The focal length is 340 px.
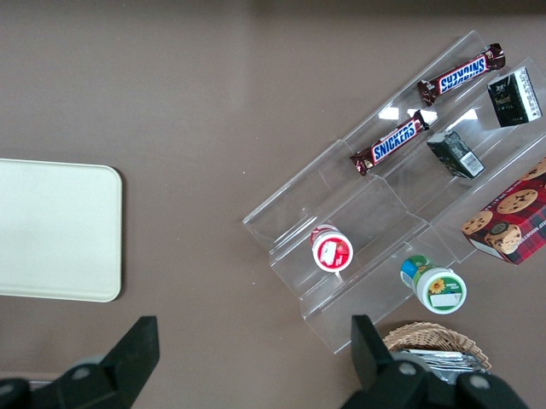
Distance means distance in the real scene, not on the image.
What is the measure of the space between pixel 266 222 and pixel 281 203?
44 mm

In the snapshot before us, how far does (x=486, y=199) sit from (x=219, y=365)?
56.5 centimetres

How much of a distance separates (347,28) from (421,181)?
0.29 metres

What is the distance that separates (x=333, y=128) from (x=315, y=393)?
500mm

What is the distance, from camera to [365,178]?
590 mm

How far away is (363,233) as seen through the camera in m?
0.61

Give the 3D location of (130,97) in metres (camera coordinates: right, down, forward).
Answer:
(-0.259, -0.184, 0.599)

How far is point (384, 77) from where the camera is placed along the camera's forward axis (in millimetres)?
579

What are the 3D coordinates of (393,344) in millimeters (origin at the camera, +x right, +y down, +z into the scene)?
(202, 250, 595)

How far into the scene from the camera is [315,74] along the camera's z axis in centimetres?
58.2

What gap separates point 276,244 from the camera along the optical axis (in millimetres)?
610

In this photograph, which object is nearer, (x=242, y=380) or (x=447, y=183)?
(x=447, y=183)

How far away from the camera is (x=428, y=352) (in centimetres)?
57.4

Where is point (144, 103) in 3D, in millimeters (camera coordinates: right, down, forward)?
(-235, -174, 599)

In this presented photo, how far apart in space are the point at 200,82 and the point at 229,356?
1.675 ft

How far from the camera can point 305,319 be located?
23.53 inches

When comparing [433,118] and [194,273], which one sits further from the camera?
[194,273]

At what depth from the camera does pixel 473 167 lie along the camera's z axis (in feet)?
1.61

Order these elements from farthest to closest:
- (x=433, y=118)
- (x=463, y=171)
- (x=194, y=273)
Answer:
(x=194, y=273) > (x=433, y=118) > (x=463, y=171)

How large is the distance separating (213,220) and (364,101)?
339mm

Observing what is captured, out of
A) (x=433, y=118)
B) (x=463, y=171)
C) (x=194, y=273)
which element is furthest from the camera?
(x=194, y=273)

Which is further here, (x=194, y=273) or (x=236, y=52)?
(x=194, y=273)

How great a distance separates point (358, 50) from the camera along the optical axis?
575 mm
